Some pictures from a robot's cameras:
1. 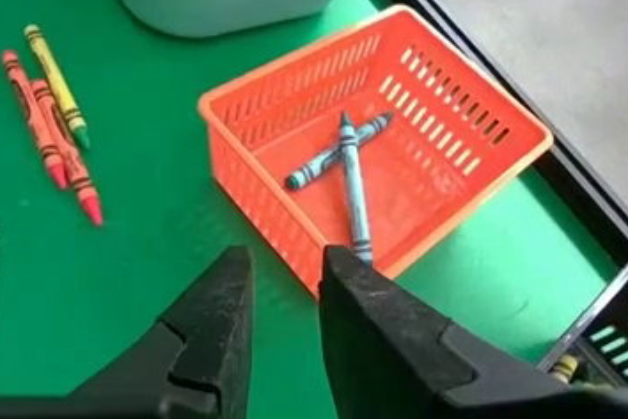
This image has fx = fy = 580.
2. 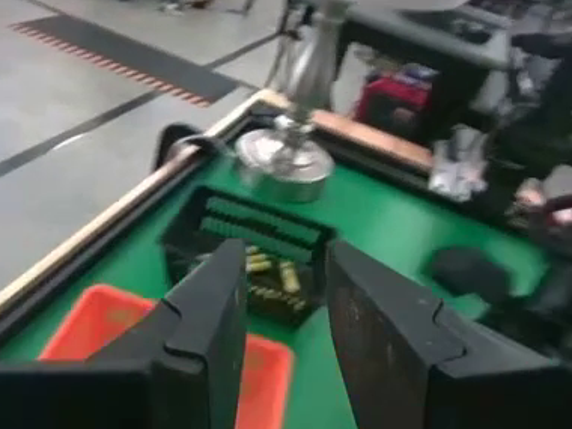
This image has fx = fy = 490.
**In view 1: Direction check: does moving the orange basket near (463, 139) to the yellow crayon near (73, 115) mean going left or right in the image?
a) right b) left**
b

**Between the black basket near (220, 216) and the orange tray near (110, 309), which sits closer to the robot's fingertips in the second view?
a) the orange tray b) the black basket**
a

